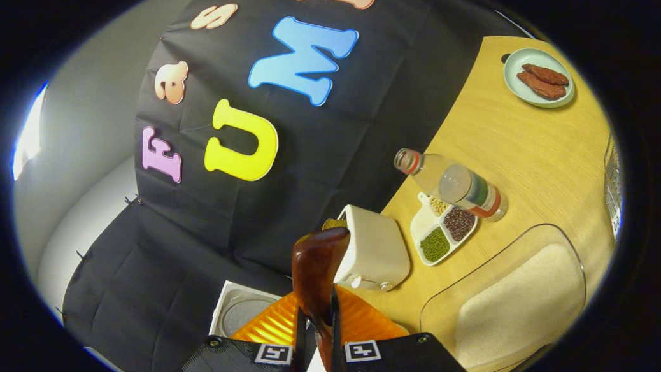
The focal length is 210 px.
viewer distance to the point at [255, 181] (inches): 32.1
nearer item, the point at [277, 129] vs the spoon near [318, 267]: spoon near [318, 267]
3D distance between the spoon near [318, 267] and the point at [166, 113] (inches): 43.0
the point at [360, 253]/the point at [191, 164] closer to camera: point at [360, 253]
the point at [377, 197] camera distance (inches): 31.9
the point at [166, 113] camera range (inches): 27.3
